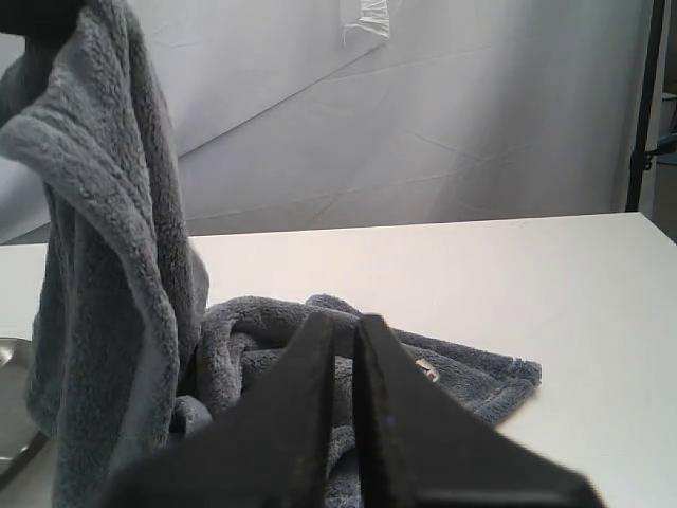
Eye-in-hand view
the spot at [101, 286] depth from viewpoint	0.179 m
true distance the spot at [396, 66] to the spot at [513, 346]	0.465 m
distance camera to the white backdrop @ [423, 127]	0.750 m
